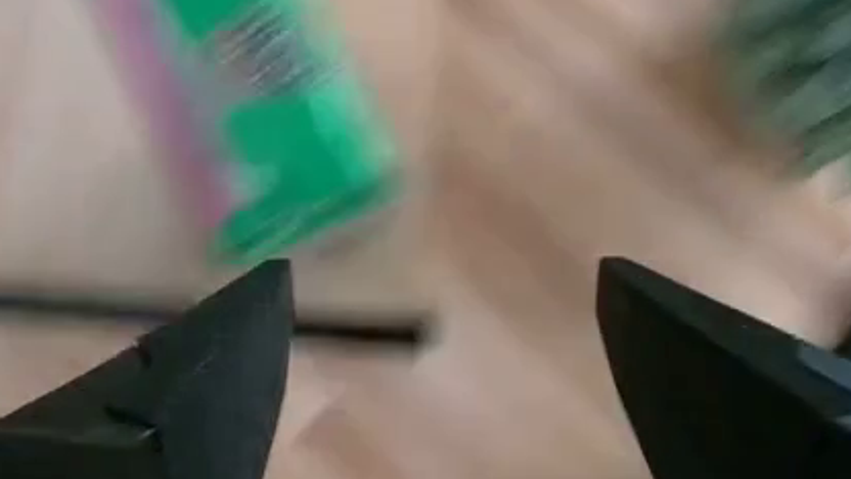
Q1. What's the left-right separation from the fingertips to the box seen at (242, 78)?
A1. 4.0 cm left

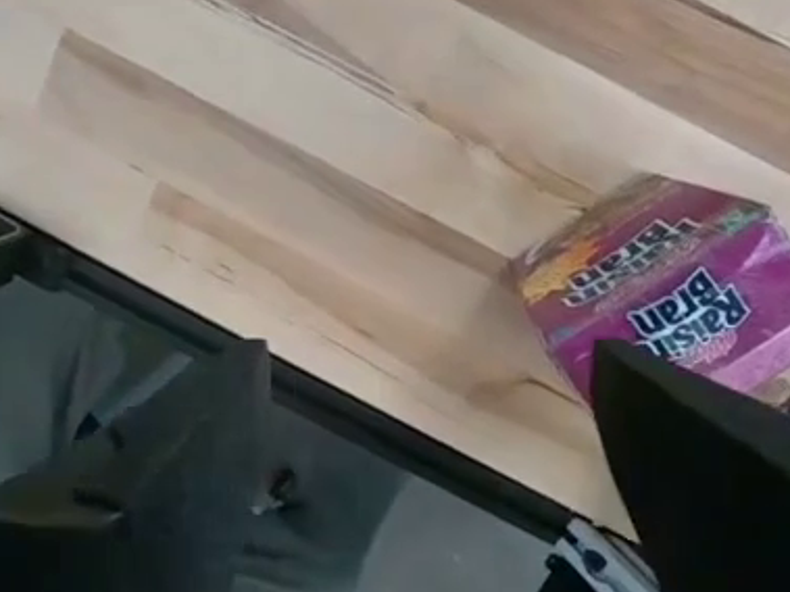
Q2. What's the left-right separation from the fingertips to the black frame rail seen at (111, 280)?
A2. 14.0 cm left

